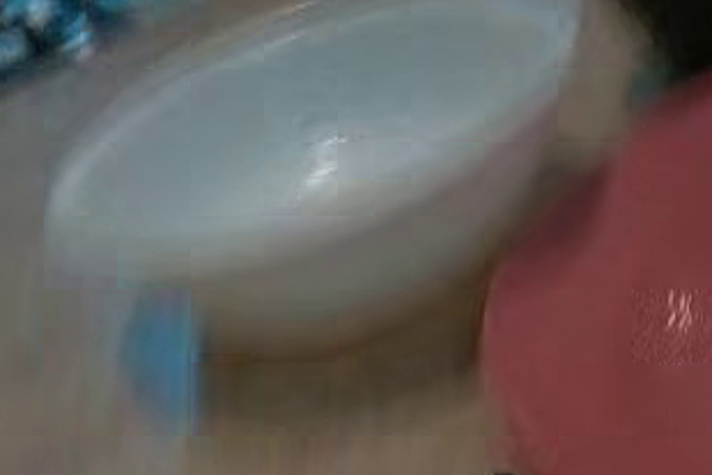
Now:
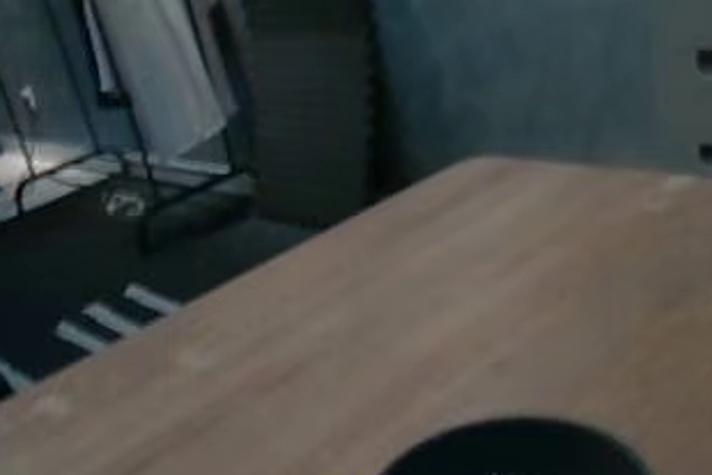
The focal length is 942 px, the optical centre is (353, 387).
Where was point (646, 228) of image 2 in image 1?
out of view
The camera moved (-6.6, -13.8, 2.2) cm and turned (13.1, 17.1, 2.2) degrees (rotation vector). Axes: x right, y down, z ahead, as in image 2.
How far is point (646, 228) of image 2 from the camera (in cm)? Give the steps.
Same point in image 1: out of view, so can't triangulate
Depth by eye ≈ 65.2 cm
